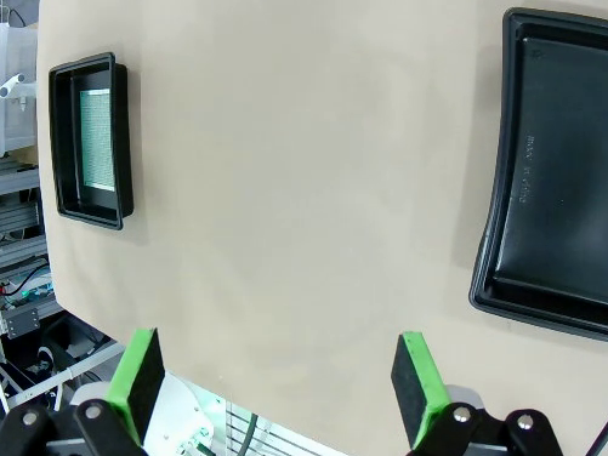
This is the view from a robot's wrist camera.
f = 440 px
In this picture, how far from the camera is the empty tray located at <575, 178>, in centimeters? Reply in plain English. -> The camera sees the empty tray located at <575, 178> at a depth of 24.4 centimeters.
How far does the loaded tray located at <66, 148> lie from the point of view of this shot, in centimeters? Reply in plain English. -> The estimated depth of the loaded tray located at <66, 148> from the camera is 48.1 centimeters.
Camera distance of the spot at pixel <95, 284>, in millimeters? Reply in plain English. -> From the viewpoint of this photo, the spot at pixel <95, 284> is 544 millimeters away.
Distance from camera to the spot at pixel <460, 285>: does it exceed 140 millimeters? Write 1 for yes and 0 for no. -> 1
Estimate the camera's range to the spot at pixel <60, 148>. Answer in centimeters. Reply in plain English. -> The spot at pixel <60, 148> appears at a camera distance of 47.5 centimeters.
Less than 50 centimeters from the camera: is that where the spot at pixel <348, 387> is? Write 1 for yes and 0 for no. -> 1
